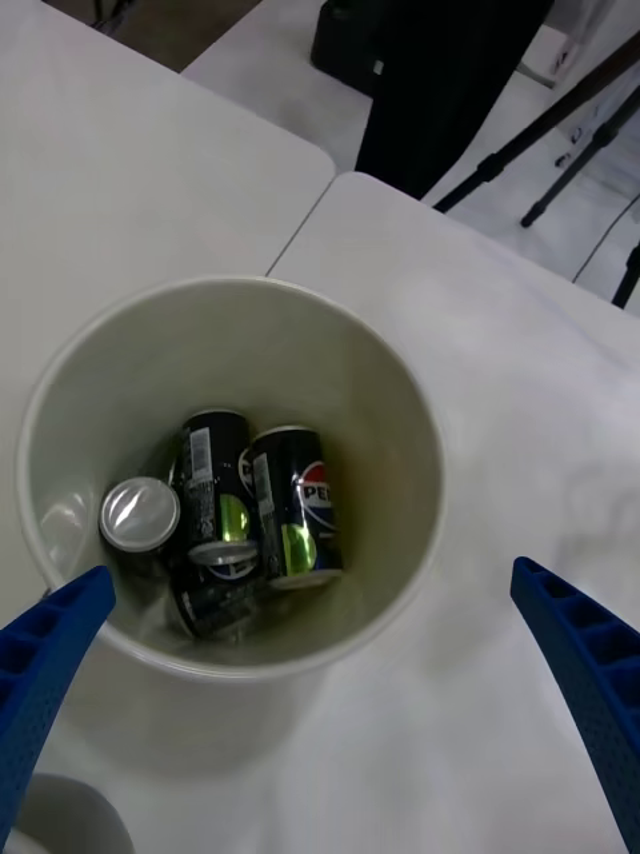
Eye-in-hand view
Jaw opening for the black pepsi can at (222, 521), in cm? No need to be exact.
It measures about 4 centimetres.
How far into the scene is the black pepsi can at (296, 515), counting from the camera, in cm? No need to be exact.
It's roughly 32 centimetres from the lens.
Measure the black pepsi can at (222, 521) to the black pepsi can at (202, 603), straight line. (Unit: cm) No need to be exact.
Somewhere around 5 centimetres.
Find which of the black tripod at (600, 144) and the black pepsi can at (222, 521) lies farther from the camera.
The black tripod.
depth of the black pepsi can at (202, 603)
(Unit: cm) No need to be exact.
Approximately 32 centimetres.
